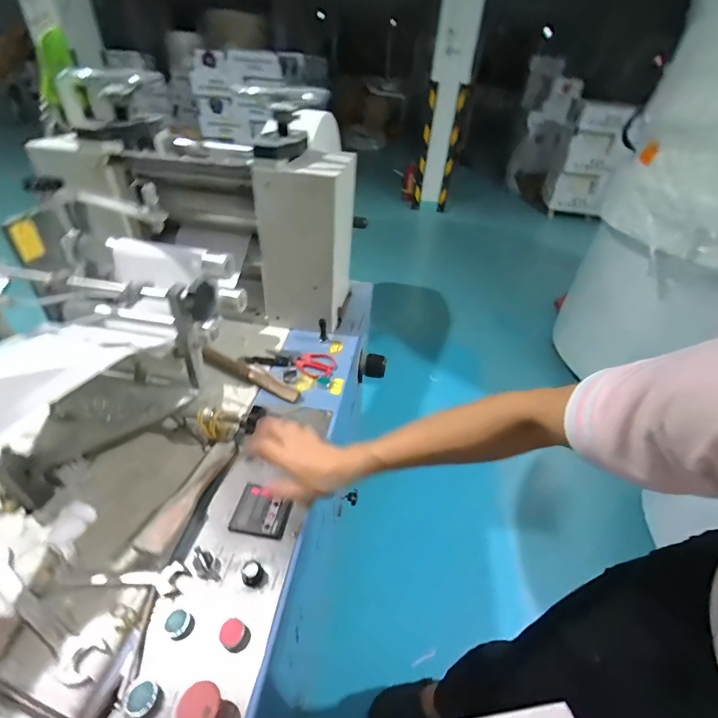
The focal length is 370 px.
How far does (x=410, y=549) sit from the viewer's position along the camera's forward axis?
1331 millimetres

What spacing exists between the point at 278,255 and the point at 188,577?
60.8 centimetres

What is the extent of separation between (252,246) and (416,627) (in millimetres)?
1294

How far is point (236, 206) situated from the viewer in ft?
2.771

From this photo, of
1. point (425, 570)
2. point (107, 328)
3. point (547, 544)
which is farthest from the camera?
point (425, 570)

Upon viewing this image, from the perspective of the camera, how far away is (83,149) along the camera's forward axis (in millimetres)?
724

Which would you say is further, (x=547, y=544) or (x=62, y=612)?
(x=547, y=544)

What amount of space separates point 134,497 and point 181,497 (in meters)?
0.079

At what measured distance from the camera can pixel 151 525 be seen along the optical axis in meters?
0.485

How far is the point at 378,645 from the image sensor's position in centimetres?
123.6

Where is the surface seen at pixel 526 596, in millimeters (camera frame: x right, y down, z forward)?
(531, 752, 1188)

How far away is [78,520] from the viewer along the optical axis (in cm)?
50.4

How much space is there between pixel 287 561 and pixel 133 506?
23.3 cm

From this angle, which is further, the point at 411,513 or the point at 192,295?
the point at 411,513

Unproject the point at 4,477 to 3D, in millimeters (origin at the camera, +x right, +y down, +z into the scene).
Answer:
(-443, 147, 467)

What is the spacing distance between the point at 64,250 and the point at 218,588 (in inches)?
25.97

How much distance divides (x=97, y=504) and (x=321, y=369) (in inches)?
16.88

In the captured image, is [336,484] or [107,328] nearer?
[336,484]

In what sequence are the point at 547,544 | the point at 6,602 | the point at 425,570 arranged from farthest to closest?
the point at 425,570 > the point at 547,544 > the point at 6,602

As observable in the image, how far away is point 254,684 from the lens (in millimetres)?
399

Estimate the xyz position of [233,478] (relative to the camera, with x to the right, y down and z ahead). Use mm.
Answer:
(-193, 184, 577)

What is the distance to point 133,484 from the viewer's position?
1.826 ft

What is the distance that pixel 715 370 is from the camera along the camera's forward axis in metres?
0.205
